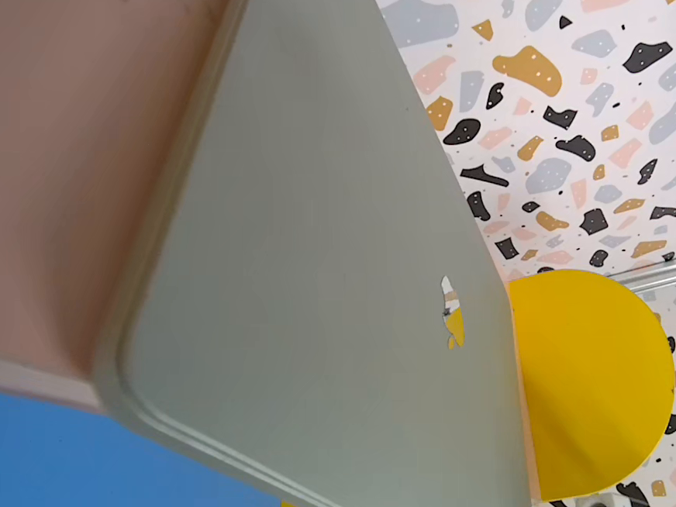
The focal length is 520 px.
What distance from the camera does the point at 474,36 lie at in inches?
16.57

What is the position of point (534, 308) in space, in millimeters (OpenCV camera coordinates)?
(189, 49, 473)

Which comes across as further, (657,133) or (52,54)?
(657,133)

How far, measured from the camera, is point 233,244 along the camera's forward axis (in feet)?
0.392

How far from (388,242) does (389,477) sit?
3.04 inches

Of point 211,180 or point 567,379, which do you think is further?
point 567,379

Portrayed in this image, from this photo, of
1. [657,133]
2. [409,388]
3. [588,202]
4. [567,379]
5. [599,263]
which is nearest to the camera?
[409,388]

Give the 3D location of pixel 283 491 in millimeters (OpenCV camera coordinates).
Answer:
(-10, 47, 116)

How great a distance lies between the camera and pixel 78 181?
0.104m

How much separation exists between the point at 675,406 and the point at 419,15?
1.992 ft

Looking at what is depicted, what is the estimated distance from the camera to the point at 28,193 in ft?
0.314

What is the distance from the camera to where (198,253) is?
0.111 metres

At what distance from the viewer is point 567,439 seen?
406 mm

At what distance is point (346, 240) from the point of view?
0.165 meters

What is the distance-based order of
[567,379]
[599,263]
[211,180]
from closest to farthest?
[211,180]
[567,379]
[599,263]

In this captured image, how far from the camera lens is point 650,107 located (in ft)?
1.520

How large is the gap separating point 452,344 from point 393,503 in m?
0.099

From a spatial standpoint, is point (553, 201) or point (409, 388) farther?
point (553, 201)

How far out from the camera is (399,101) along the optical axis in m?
0.241

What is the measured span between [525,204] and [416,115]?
382 millimetres

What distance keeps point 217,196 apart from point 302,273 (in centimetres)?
2.9

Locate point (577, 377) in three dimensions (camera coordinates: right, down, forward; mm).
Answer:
(210, 103, 421)

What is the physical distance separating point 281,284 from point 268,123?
40mm
